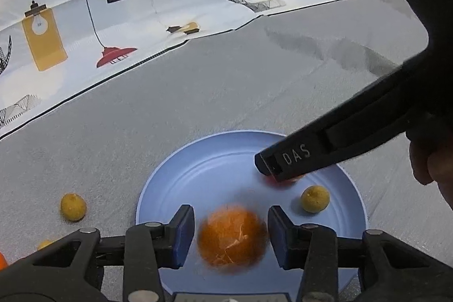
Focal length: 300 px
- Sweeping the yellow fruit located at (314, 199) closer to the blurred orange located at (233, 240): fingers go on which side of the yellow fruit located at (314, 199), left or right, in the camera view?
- right
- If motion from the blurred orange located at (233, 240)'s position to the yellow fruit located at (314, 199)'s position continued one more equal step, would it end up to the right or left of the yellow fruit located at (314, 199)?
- right
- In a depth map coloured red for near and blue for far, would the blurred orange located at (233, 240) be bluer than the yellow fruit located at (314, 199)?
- no
